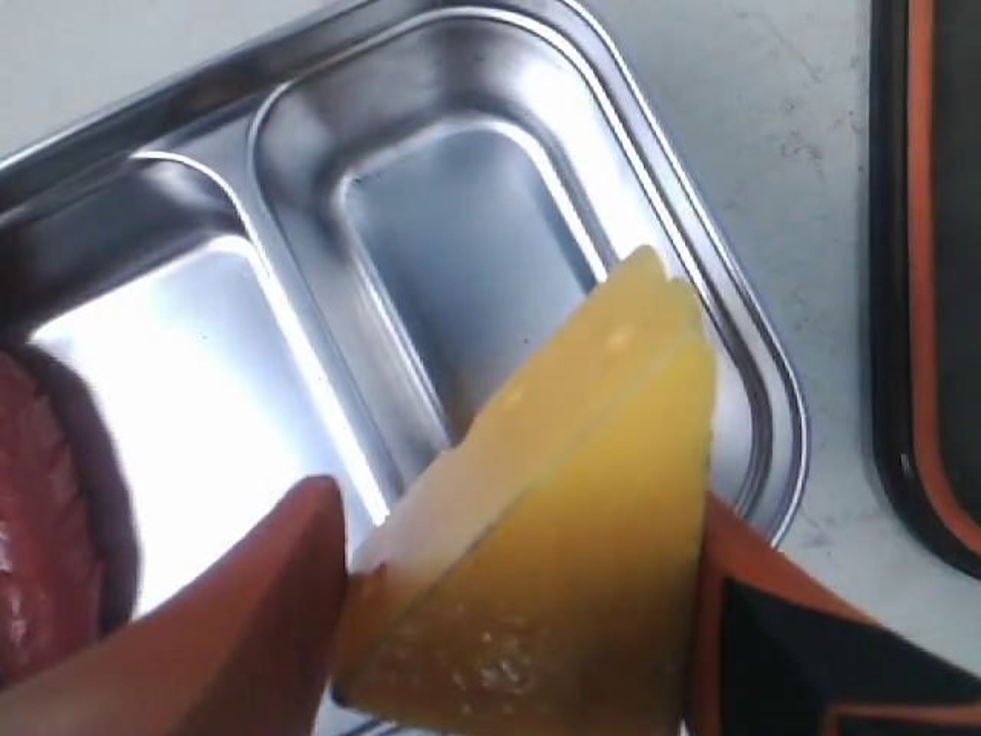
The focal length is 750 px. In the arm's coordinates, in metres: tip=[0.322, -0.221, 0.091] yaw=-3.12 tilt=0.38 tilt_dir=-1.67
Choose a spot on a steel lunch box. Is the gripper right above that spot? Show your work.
Steel lunch box: at (761, 404)
Going straight down, the gripper lands at: (498, 534)
Offset right in the picture ≈ 0.058 m
Offset up in the picture ≈ 0.019 m
Picture right, in the arm's axes = (cos(yaw), sin(yaw)) = (cos(-3.12), sin(-3.12)) = (-1.000, -0.022)
Picture up, in the arm's axes = (-sin(yaw), cos(yaw)) = (0.022, -1.000)
Move = offset right × picture right + offset up × picture up = 0.058 × (-1.000, -0.022) + 0.019 × (0.022, -1.000) = (-0.058, -0.020) m
Goal = tip + move = (0.322, -0.221) + (-0.058, -0.020) = (0.264, -0.241) m
Distance to move = √((-0.058)² + (-0.020)²) = 0.061 m
Lined up (within 0.02 m)? 0.061 ≥ 0.02, so no
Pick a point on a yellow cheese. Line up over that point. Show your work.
Yellow cheese: at (558, 537)
Going straight down, the gripper lands at: (498, 534)
Offset right in the picture ≈ 0.005 m
Offset up in the picture ≈ 0.007 m
Picture right, in the arm's axes = (cos(yaw), sin(yaw)) = (cos(-3.12), sin(-3.12)) = (-1.000, -0.022)
Picture up, in the arm's axes = (-sin(yaw), cos(yaw)) = (0.022, -1.000)
Move = offset right × picture right + offset up × picture up = 0.005 × (-1.000, -0.022) + 0.007 × (0.022, -1.000) = (-0.005, -0.007) m
Goal = tip + move = (0.322, -0.221) + (-0.005, -0.007) = (0.317, -0.228) m
Distance to move = √((-0.005)² + (-0.007)²) = 0.009 m
Lined up before the move (within 0.02 m)? 0.009 < 0.02, so yes
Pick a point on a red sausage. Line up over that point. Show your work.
Red sausage: at (36, 522)
Going straight down, the gripper lands at: (498, 534)
Offset right in the picture ≈ -0.113 m
Offset up in the picture ≈ -0.016 m
Picture right, in the arm's axes = (cos(yaw), sin(yaw)) = (cos(-3.12), sin(-3.12)) = (-1.000, -0.022)
Picture up, in the arm's axes = (-sin(yaw), cos(yaw)) = (0.022, -1.000)
Move = offset right × picture right + offset up × picture up = -0.113 × (-1.000, -0.022) + (-0.016) × (0.022, -1.000) = (0.113, 0.018) m
Goal = tip + move = (0.322, -0.221) + (0.113, 0.018) = (0.435, -0.203) m
Distance to move = √(0.113² + 0.018²) = 0.114 m
Lined up before the move (within 0.02 m)? 0.114 ≥ 0.02, so no
